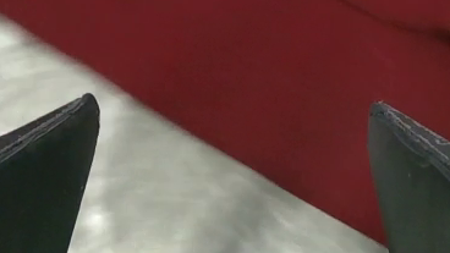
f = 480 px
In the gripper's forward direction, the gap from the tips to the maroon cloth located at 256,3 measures 8 in.
